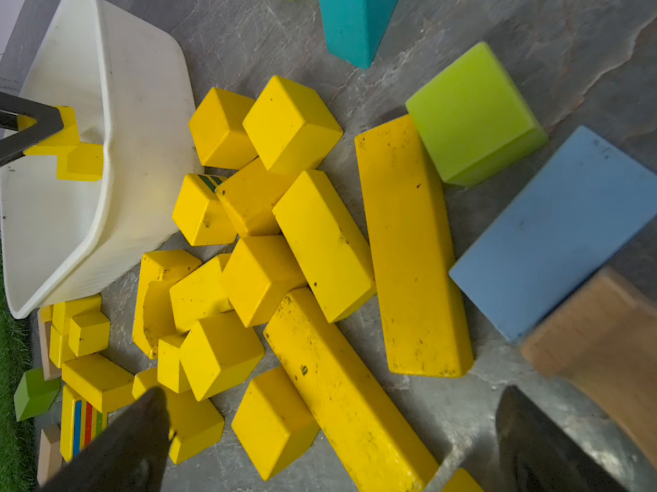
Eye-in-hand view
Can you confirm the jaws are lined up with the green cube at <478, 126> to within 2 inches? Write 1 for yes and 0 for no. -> 0
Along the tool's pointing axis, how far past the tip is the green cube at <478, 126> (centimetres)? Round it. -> 5 centimetres
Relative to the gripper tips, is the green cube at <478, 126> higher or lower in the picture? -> Higher
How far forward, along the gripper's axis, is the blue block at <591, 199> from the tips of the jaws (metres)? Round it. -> 0.03 metres
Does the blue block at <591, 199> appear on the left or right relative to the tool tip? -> Right
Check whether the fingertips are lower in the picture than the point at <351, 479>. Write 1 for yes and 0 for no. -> 0
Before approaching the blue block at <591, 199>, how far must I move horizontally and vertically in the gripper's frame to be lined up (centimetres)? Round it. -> 7 centimetres right, 4 centimetres up
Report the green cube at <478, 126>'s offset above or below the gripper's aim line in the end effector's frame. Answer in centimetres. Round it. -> 6 centimetres up
